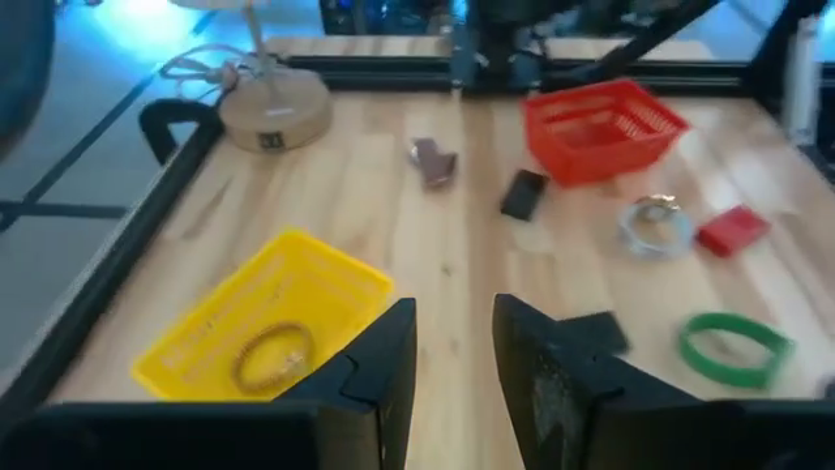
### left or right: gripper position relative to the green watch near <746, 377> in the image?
Left

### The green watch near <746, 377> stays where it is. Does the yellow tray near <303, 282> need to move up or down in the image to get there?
Down

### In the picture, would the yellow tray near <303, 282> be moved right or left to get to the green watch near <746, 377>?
Right

